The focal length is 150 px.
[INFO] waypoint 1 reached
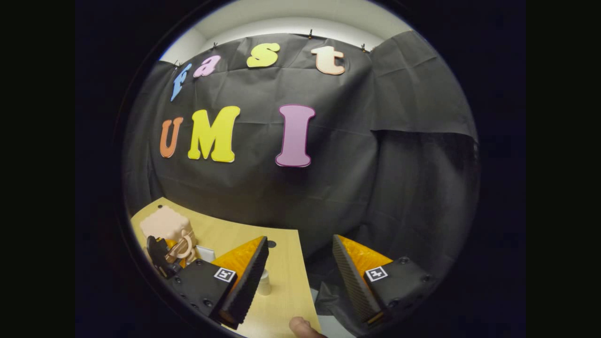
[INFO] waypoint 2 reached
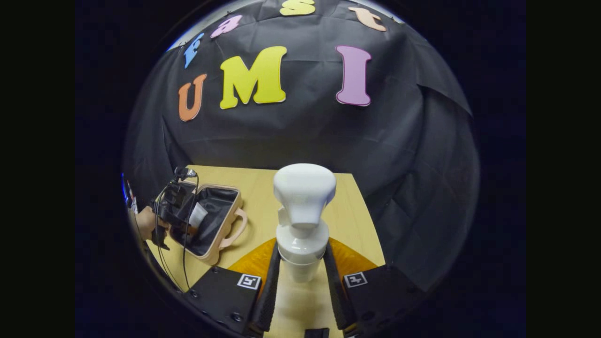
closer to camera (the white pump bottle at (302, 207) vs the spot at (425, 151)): the white pump bottle at (302, 207)
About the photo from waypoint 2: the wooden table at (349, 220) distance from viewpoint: 50 centimeters
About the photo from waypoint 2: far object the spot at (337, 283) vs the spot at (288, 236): the spot at (288, 236)
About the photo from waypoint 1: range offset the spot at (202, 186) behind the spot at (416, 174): 17 centimeters
